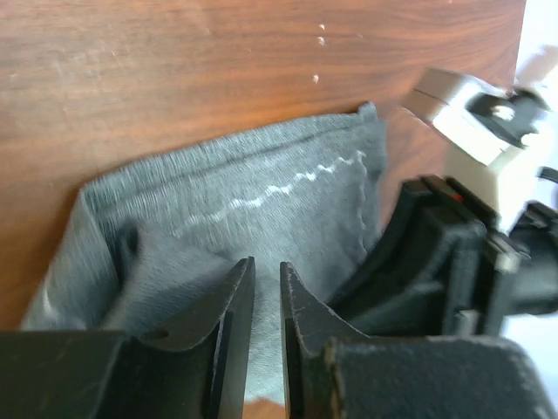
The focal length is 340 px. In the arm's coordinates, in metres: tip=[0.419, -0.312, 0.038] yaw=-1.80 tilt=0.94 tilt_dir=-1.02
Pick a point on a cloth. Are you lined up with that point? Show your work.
Cloth: at (285, 191)
Going straight down, the gripper lands at: (233, 254)
Gap right in the picture ~ 0.034 m
Gap up in the picture ~ 0.026 m
Picture right, in the arm's axes = (cos(yaw), sin(yaw)) = (cos(-1.80), sin(-1.80)) = (-0.227, -0.974)
Picture up, in the arm's axes = (-sin(yaw), cos(yaw)) = (0.974, -0.227)
Move = gap right * picture right + gap up * picture up = 0.034 * (-0.227, -0.974) + 0.026 * (0.974, -0.227) = (0.018, -0.039) m
Goal = tip + move = (0.419, -0.312) + (0.018, -0.039) = (0.437, -0.351) m
Length of the move = sqrt(0.018**2 + (-0.039)**2) = 0.043 m
Lined up (within 0.02 m)? 0.043 >= 0.02, so no
